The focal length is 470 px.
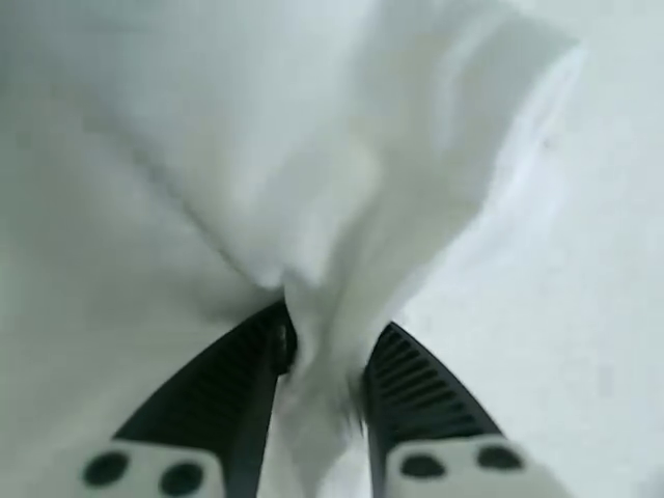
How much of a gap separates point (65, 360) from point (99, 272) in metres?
0.034

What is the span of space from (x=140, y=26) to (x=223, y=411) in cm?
8.1

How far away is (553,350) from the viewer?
0.134m

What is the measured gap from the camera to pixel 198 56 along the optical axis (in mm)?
102

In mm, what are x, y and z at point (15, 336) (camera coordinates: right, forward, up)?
(-96, 137, -25)

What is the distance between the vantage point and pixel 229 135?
4.28 inches

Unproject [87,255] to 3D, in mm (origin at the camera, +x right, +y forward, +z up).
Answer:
(-68, 124, -2)

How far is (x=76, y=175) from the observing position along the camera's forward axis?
0.376ft

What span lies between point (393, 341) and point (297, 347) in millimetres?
27

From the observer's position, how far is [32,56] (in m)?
0.101

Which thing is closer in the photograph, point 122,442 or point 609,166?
point 122,442

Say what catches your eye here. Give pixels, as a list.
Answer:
- white cloth (342, 239)

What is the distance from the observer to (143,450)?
76mm

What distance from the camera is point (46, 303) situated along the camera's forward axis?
13.1 centimetres

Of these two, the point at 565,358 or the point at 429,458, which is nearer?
the point at 429,458

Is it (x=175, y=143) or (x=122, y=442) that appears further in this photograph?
(x=175, y=143)

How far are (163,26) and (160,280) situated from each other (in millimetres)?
64

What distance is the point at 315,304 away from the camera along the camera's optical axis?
0.413 ft
